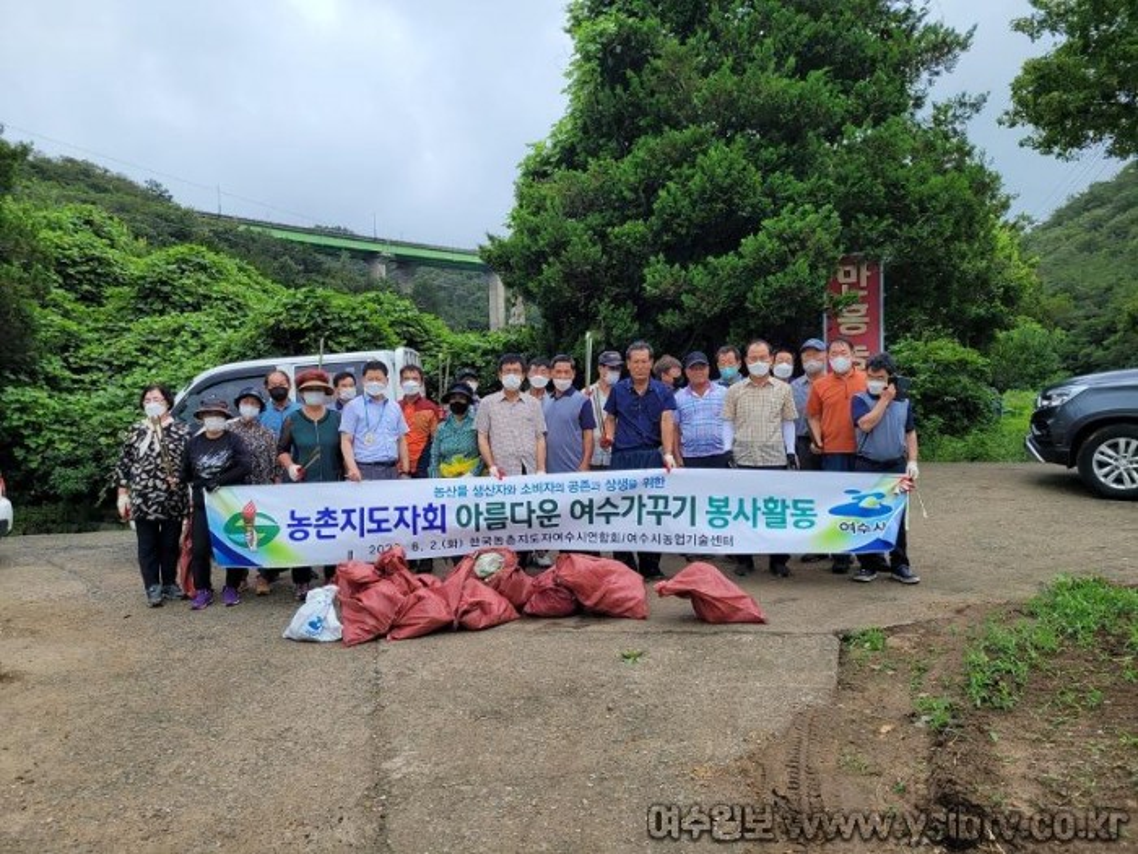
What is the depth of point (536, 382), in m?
6.723
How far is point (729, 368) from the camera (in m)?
6.949
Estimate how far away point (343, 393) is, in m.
7.084
